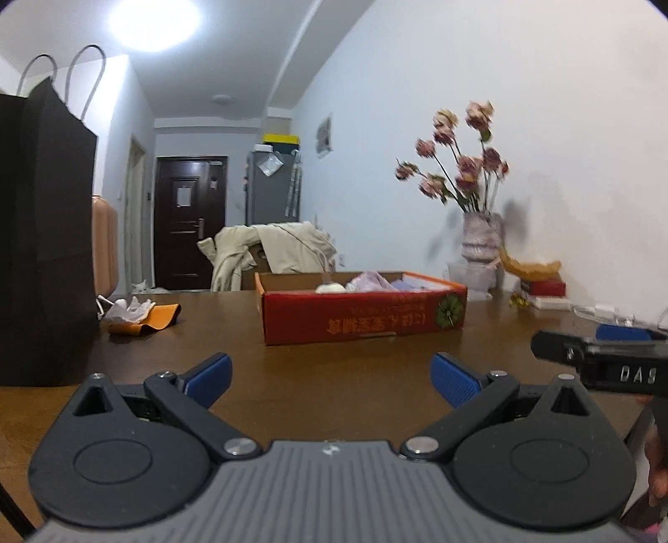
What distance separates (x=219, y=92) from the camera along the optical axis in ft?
10.54

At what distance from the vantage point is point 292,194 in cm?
322.3

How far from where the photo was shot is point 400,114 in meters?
1.42

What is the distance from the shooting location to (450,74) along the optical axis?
103.1 cm

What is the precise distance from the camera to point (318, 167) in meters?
2.66

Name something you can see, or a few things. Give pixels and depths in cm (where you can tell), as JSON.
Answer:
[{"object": "white ball", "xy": [330, 287]}, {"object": "shallow red cardboard box", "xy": [363, 320], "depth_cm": 43.2}, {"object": "tall black paper bag", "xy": [42, 242]}, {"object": "brown table", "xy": [334, 368], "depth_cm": 34.0}]

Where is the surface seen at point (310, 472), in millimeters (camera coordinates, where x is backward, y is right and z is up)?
(-51, -4, -37)

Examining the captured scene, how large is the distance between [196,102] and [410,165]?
3752 millimetres

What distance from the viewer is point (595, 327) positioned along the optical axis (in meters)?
0.45

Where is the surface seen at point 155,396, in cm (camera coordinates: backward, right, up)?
(-7.6, -5.2, -3.4)

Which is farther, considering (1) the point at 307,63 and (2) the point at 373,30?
(1) the point at 307,63

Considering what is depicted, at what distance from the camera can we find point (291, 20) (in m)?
1.93

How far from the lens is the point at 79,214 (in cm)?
33.1

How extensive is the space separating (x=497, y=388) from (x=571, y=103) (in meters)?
0.94

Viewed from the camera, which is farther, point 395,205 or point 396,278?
point 395,205

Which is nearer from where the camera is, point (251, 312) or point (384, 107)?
point (251, 312)

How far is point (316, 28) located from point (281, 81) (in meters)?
1.05

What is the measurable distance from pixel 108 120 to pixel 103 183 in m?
0.61
